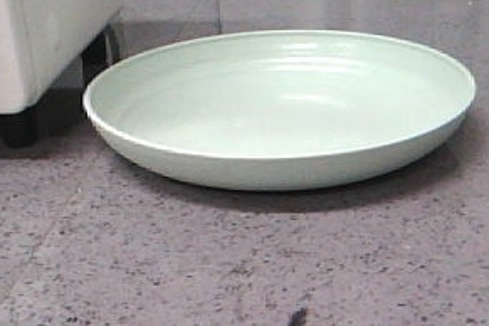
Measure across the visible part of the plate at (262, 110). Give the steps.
Actual size ≈ 18.4 cm
Edges: (86, 110), (466, 110)
Apparent size = 466 − 86 = 380 px
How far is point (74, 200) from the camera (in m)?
0.372
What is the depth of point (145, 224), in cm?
35.0
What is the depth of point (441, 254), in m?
0.317
